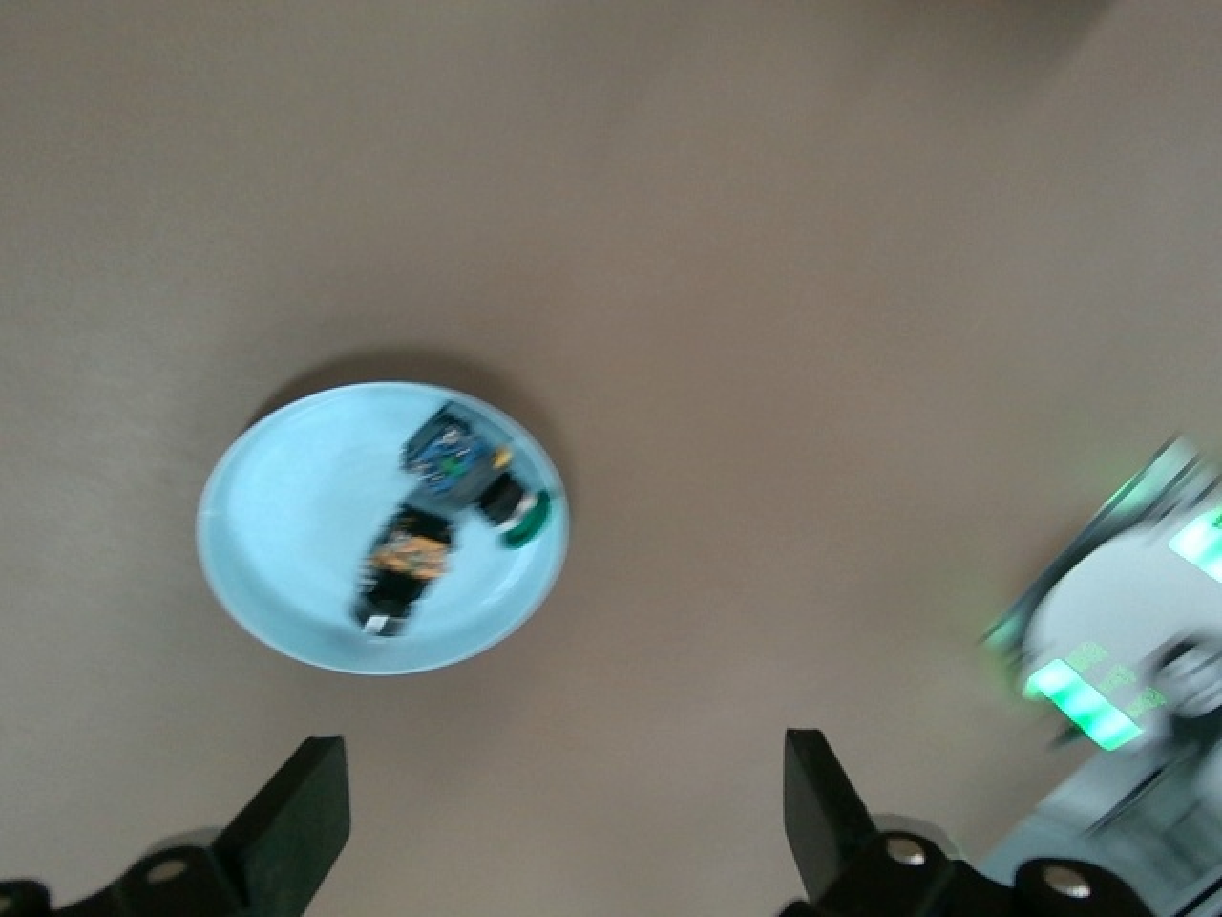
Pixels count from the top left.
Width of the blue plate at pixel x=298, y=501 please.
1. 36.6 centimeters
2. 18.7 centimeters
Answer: 2
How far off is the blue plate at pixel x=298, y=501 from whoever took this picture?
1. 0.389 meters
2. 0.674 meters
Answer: 1
